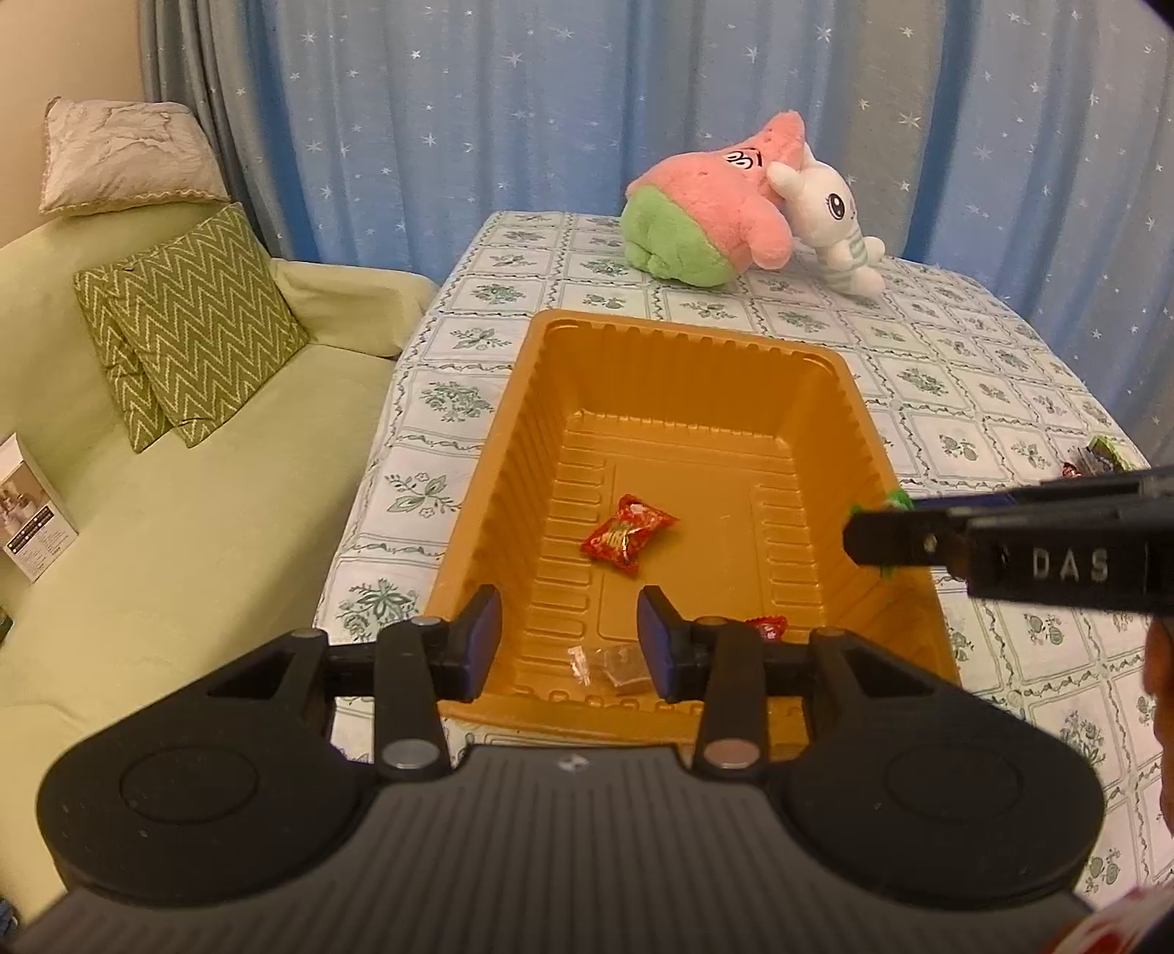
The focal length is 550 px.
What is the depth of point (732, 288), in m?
0.549
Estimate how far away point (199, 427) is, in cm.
84.2
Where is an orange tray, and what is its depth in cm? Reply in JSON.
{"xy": [661, 346], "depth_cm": 35.5}
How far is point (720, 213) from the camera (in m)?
0.470
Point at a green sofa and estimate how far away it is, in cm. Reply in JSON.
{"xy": [147, 529], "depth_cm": 68.4}
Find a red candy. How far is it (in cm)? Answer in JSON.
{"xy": [628, 541], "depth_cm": 28.5}
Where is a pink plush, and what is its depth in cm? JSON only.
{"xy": [705, 213], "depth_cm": 47.3}
